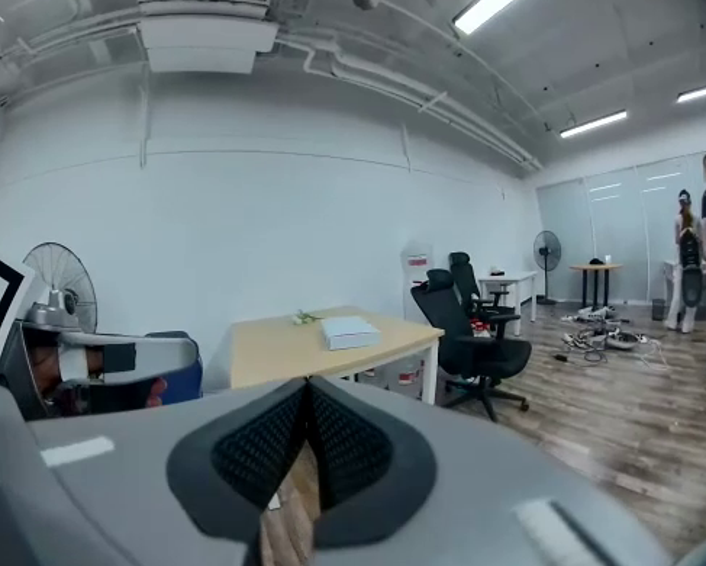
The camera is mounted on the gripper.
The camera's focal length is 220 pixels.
<question>Identify the one closer to the camera: the point at <393, 161> or the folder at <348, 331>.</question>
<answer>folder at <348, 331></answer>
<question>Which is the more distant of the point at <299, 237> and the point at <366, 269>?</question>
<answer>point at <366, 269></answer>
<question>Distance of the point at <213, 109> from the lens (meters)?</question>
<answer>1.3</answer>
<question>Distance of the point at <342, 202> from the lens (meters)?</question>
<answer>1.9</answer>
<question>Find the depth of the point at <179, 83>. Answer in meters.</question>
<answer>1.1</answer>
<question>Determine the distance from the point at <366, 269> to the folder at <348, 331>. Answer in meters.</question>
<answer>1.1</answer>
